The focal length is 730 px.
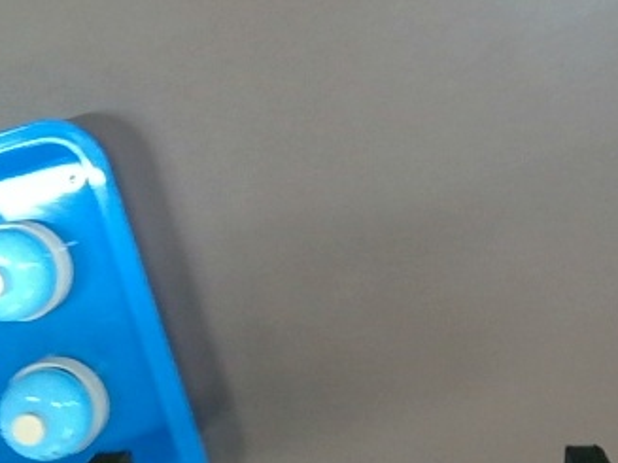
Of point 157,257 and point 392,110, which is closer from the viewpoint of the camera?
point 392,110

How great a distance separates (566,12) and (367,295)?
0.215 meters

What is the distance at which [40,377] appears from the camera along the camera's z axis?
0.487 metres

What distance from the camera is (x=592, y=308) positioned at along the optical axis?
0.450 meters

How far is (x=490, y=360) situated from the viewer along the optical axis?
18.38 inches

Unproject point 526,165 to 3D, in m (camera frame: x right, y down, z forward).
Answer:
(0.135, -0.041, 0.441)

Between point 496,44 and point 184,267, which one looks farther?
point 184,267

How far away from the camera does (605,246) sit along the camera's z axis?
44.1 centimetres

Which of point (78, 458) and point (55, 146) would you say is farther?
point (78, 458)

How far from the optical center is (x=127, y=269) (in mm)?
463

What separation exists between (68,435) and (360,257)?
8.45 inches

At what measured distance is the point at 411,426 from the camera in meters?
0.484

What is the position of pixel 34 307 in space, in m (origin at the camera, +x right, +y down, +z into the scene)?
(-0.169, 0.046, 0.480)

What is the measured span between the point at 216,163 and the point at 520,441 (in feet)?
0.878

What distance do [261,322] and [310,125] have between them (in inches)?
5.21

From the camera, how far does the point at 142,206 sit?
48.8 centimetres

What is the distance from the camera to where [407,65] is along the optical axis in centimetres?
44.3

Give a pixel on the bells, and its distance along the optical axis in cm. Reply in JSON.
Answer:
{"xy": [16, 267], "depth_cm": 46.8}
